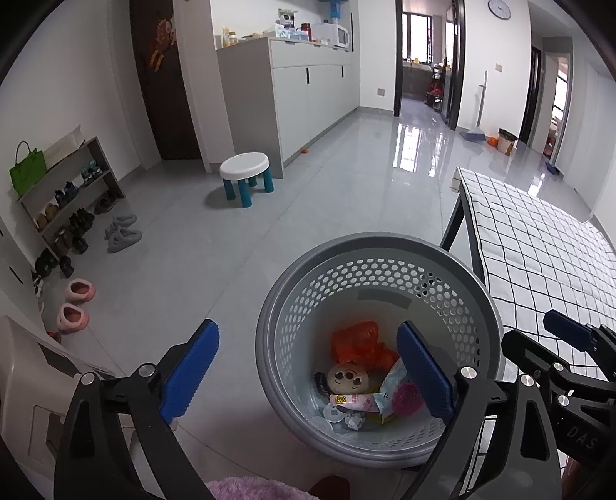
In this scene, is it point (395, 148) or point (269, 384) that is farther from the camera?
point (395, 148)

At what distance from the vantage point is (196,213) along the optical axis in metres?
1.157

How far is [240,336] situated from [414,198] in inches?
42.90

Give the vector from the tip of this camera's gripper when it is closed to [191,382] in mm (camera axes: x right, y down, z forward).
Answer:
(-46, 15, -56)

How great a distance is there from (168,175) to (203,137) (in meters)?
0.538

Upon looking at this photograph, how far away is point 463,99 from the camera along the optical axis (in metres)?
1.859

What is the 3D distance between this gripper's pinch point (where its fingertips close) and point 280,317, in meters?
0.118

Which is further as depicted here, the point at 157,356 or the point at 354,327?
the point at 157,356

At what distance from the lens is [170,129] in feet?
5.220

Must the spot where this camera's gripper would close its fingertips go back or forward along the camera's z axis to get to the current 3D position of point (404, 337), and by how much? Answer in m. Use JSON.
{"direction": "back", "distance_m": 0.032}

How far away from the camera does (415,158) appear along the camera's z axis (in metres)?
1.544

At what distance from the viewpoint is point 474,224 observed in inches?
13.01

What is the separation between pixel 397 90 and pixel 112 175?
3151 mm

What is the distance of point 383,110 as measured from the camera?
98.07 inches

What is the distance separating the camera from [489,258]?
0.277 m

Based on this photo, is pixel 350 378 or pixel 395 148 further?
pixel 395 148

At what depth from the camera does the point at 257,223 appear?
3.481ft

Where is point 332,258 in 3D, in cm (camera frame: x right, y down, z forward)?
(2.9, 0.1, 28.9)

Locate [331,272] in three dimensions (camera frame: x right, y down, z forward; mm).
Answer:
(29, 19, 304)

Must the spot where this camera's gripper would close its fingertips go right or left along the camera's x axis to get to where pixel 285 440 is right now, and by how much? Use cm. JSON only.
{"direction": "left", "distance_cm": 6.0}

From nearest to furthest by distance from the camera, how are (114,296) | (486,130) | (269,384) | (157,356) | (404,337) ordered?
(404,337) → (269,384) → (157,356) → (114,296) → (486,130)

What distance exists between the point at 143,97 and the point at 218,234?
5.893 ft

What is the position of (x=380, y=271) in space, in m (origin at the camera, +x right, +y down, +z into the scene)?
(0.102, 0.020, 0.322)

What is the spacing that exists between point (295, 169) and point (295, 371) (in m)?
1.323

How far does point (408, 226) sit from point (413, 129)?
1764 mm

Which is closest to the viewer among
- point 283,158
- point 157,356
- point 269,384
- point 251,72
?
point 269,384

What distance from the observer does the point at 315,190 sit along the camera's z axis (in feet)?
4.042
